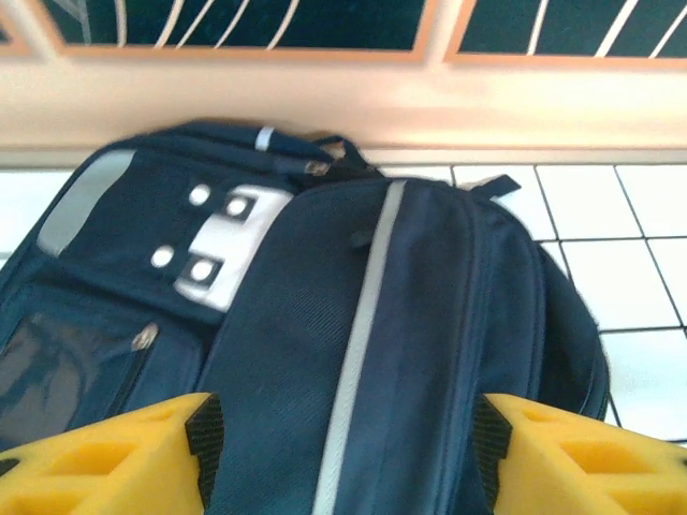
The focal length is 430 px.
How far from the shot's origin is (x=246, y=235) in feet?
1.065

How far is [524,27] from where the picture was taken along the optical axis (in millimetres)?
374

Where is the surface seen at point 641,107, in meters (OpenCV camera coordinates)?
(0.327, -0.166, 0.459)

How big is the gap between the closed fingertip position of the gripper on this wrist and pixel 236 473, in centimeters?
18.6

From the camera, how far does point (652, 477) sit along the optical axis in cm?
6.0

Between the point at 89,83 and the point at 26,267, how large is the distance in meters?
0.186

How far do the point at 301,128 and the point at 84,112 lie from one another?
212mm

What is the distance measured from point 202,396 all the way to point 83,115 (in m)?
0.432

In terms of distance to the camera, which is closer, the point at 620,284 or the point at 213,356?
the point at 213,356

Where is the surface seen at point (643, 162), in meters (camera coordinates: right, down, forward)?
(0.360, -0.116, 0.500)

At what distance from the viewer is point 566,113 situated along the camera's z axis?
1.500 feet

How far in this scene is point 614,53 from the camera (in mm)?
402

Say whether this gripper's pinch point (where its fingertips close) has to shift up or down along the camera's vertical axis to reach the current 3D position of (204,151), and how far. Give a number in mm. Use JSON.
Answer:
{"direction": "up", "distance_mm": 126}

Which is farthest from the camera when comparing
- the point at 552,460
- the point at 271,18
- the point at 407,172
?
the point at 407,172

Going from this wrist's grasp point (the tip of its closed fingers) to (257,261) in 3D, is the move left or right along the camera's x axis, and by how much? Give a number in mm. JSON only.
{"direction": "left", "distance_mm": 62}

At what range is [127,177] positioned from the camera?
1.135 ft

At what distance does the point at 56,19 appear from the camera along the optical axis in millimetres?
339

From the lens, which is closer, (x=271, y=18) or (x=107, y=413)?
(x=107, y=413)

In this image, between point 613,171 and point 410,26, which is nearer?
point 410,26

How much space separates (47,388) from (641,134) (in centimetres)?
62.9

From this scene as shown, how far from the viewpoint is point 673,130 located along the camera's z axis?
0.490 metres

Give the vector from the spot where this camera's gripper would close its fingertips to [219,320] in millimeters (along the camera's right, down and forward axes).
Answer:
(-86, 7, 199)

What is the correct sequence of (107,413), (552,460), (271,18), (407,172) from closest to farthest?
(552,460), (107,413), (271,18), (407,172)

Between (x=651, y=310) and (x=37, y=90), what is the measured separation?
62.4cm

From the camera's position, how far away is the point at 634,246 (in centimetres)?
45.0

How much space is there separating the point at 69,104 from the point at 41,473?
442mm

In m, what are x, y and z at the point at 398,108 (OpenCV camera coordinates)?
(0.059, -0.156, 0.439)
